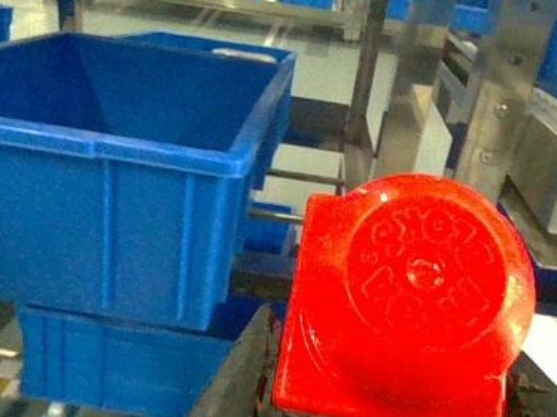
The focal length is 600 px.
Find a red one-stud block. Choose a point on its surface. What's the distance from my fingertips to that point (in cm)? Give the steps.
Where the fingertips would meet: pixel (369, 324), depth: about 10.1 cm
Red one-stud block: pixel (411, 312), depth: about 7.2 cm
Forward = object depth - fingertip depth = 7.2 - 10.1 = -2.9 cm
Right of the fingertips: about 0.3 cm
Down from the fingertips: about -0.8 cm
Straight-line distance = sqrt(forward^2 + right^2 + down^2) = sqrt((-2.9)^2 + 0.3^2 + (-0.8)^2) = 3.0 cm
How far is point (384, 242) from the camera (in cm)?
7.6
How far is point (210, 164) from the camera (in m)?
0.458
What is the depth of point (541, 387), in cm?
7.3
